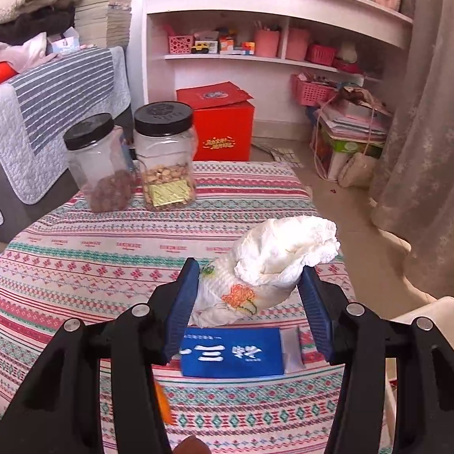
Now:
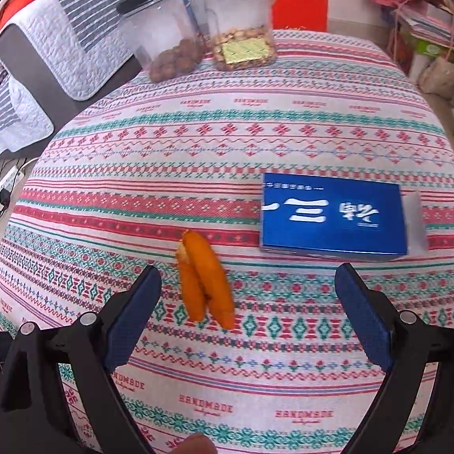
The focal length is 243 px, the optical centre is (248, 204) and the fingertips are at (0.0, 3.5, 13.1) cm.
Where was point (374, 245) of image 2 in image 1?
[258, 372]
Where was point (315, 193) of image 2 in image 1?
[215, 341]
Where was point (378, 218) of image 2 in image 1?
[261, 354]
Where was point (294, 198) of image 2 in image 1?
[201, 345]
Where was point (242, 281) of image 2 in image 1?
[173, 393]
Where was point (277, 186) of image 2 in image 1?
[189, 337]
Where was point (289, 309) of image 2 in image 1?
[207, 410]
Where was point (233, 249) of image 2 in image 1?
[165, 372]
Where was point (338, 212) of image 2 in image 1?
[231, 353]
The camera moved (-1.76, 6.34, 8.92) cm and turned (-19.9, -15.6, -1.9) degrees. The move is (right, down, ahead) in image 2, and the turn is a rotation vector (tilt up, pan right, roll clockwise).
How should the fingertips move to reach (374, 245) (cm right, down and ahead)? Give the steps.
In image 1: (258, 372)
Lens distortion: too large to triangulate
Depth: about 14.1 cm
Right of the camera: about 8.2 cm
Down from the camera: about 2.7 cm
From the fingertips = (right, down, depth) - fingertips = (8.2, 2.7, 14.1) - (0.0, 3.5, 13.1) = (8.2, -0.8, 1.0) cm
Between the fingers? no
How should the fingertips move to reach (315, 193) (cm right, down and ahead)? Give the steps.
In image 1: (215, 341)
Lens distortion: too large to triangulate
Depth: about 16.3 cm
Right of the camera = (x - centre x) * depth / focal length = (315 - 248) * 16.3 / 243 = 4.5 cm
Down from the camera = (y - centre y) * depth / focal length = (193 - 204) * 16.3 / 243 = -0.7 cm
From the fingertips = (right, down, depth) - fingertips = (4.5, -0.7, 16.3) - (0.0, 3.5, 13.1) = (4.5, -4.2, 3.2) cm
Between the fingers? no
